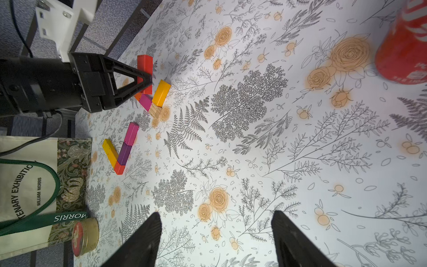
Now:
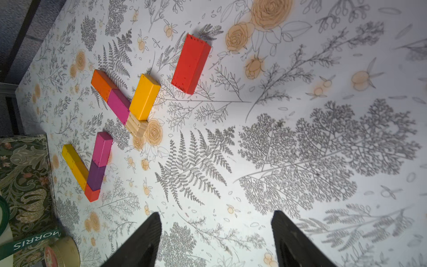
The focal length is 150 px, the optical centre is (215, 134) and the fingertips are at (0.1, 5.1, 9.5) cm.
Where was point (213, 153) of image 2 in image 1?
[197, 115]
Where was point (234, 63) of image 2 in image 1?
[208, 64]
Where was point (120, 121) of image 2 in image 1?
[145, 110]
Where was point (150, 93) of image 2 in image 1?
[164, 89]
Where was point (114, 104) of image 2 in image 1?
[143, 101]
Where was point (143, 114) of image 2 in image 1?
[159, 102]
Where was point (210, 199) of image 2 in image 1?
[196, 144]
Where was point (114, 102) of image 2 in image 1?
[143, 100]
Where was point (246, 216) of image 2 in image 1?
[216, 147]
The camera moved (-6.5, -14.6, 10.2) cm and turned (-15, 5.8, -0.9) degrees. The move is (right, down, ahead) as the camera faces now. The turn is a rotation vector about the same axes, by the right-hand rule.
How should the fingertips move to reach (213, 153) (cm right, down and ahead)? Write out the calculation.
In image 1: (197, 115)
Lens distortion: small
Corrected for the turn = (197, 115) rotated by (15, -5.8, 0.9) degrees = (180, 71)
Parallax in y = 71 − 153 = -82 px
Pixels from centre = 71 − 134 = -63 px
Depth = (focal length × move down − pixels from centre × move ahead) ÷ parallax = (150 × (-14.6) − (-63) × 10.2) ÷ (-82) = (-2190 − (-642.6)) ÷ (-82) = -1547.4 ÷ (-82) = 18.9 cm
Right of the camera ≈ -0.3 cm
Down from the camera ≈ 2.2 cm
Offset = (right, down, depth) − fingertips = (-0.3, 2.2, 18.9) − (0.1, 5.1, 9.5) = (-0.4, -2.9, 9.4) cm
Between the fingers? no
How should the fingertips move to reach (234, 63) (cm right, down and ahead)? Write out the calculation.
In image 1: (208, 64)
Lens distortion: small, but non-square pixels can throw off triangulation
Depth ≈ 17.5 cm
Right of the camera ≈ 2.2 cm
Down from the camera ≈ -7.8 cm
Offset = (right, down, depth) − fingertips = (2.2, -7.8, 17.5) − (0.1, 5.1, 9.5) = (2.1, -12.9, 8.0) cm
Between the fingers? no
